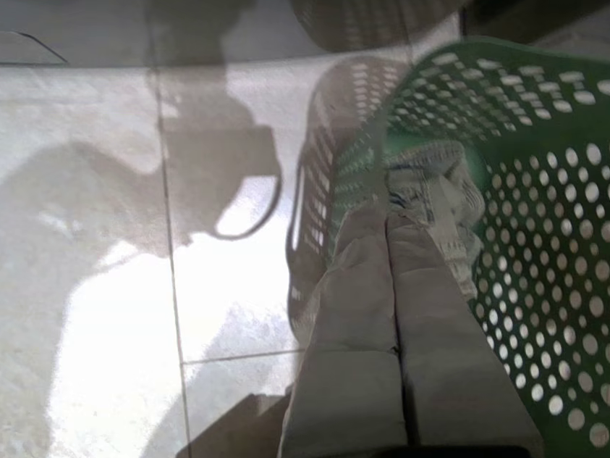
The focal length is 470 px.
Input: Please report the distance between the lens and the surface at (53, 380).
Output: 63.8 centimeters
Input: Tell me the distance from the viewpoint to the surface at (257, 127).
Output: 66.4 centimeters
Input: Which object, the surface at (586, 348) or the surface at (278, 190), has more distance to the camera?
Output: The surface at (278, 190)
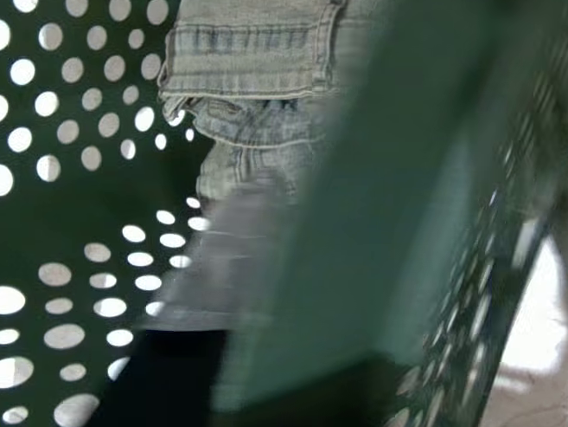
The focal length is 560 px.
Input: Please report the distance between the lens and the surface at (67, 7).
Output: 32.5 centimeters
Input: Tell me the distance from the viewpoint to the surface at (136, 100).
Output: 39.1 centimeters
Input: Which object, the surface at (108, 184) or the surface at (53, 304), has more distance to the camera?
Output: The surface at (108, 184)
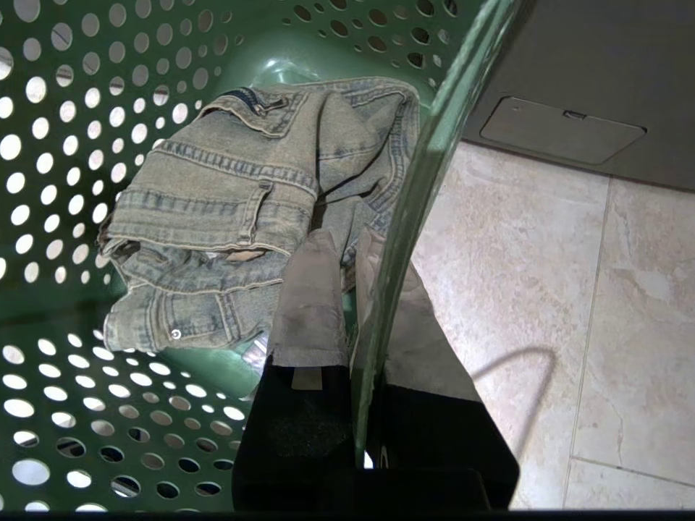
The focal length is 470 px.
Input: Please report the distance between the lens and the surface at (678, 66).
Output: 44.5 centimeters
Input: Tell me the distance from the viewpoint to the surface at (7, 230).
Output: 22.5 centimeters
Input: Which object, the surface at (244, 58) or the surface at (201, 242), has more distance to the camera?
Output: The surface at (244, 58)
